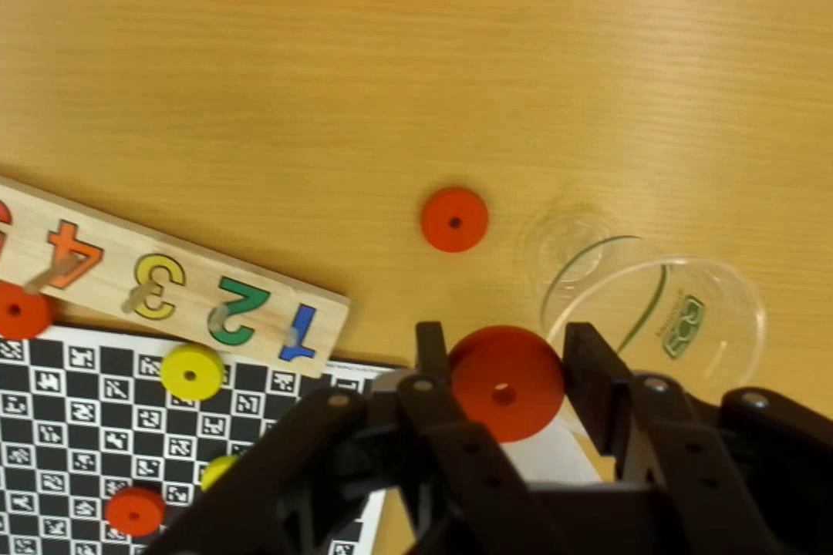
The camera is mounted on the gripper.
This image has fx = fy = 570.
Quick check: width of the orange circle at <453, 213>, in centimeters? 3.6 cm.
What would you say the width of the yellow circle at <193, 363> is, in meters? 0.036 m.
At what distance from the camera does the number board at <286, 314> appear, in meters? 0.321 m.
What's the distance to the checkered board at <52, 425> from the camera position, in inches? 14.0 in.
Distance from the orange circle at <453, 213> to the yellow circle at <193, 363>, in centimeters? 17.5 cm.
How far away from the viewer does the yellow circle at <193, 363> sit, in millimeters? 333 mm.
